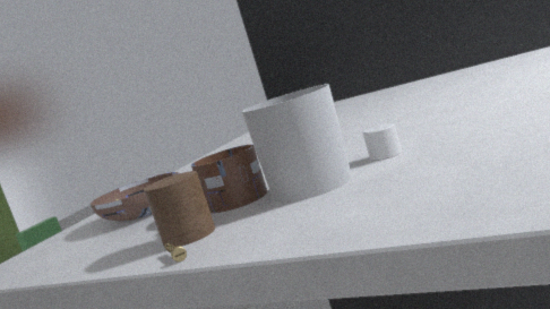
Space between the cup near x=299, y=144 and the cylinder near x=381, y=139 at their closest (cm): 3.2 cm
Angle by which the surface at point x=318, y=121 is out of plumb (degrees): 2°
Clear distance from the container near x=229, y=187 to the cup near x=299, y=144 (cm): 1.1 cm
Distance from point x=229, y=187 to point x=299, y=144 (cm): 8.9 cm
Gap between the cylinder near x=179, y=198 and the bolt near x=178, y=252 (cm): 1.0 cm
